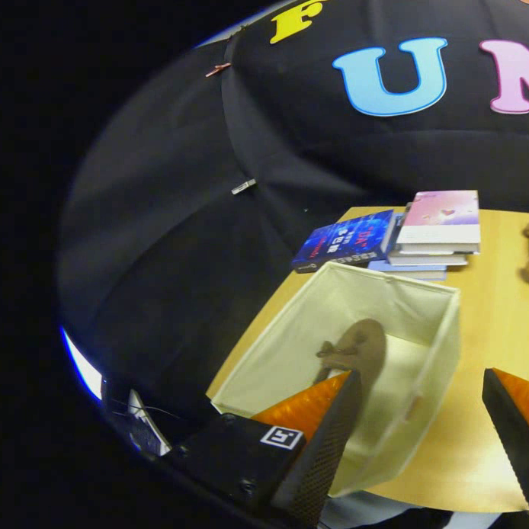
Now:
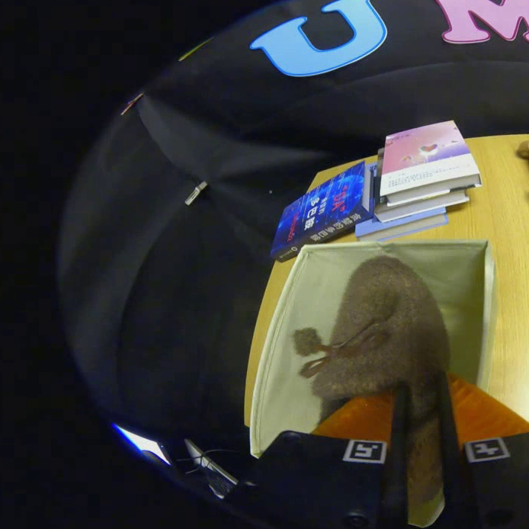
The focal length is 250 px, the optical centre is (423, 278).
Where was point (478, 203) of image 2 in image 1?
[474, 269]
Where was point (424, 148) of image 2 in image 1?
[443, 211]
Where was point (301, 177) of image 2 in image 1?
[337, 205]
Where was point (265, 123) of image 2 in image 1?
[323, 147]
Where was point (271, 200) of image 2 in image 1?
[305, 218]
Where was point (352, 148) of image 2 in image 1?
[387, 193]
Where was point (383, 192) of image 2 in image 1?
[400, 240]
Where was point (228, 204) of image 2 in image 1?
[266, 207]
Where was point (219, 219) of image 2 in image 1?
[254, 218]
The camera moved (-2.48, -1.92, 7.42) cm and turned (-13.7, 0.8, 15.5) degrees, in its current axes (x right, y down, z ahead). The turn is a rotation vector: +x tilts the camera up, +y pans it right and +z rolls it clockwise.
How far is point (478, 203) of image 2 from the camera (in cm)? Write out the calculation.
In image 1: (474, 269)
Lens distortion: too large to triangulate
Estimated depth ≈ 43.2 cm
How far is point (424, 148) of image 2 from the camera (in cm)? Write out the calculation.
In image 1: (443, 211)
Lens distortion: too large to triangulate
Estimated depth ≈ 41.3 cm
